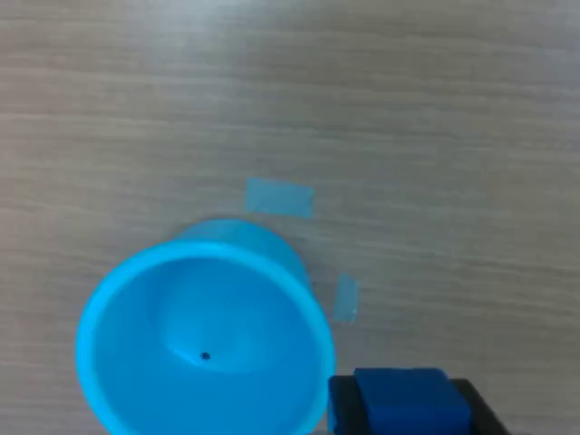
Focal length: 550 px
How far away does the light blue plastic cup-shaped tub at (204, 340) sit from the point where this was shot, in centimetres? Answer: 28.6
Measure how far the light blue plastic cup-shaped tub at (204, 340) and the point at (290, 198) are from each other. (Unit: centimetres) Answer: 8.6
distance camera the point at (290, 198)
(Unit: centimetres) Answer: 27.3
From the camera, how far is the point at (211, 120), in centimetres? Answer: 26.6
